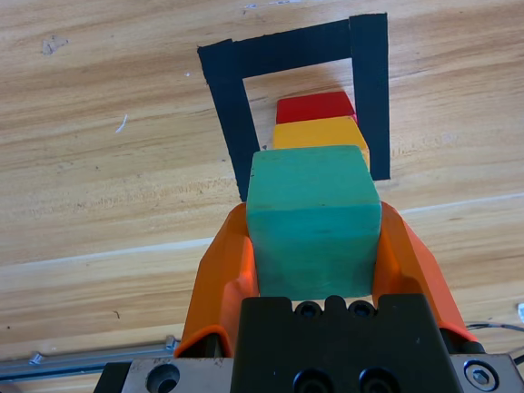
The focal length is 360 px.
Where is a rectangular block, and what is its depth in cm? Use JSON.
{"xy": [312, 198], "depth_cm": 10.9}
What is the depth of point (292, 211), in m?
0.106
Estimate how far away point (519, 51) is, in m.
0.196
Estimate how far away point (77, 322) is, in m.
0.317
